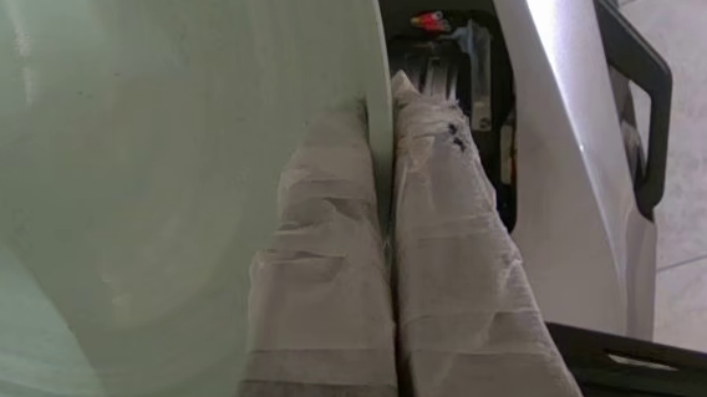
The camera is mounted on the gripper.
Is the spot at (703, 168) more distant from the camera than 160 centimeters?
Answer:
No
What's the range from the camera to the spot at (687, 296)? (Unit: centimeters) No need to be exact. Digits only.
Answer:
105
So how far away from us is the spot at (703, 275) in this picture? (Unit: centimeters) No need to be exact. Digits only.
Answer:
103
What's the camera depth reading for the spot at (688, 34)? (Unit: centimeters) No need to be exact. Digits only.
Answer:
92
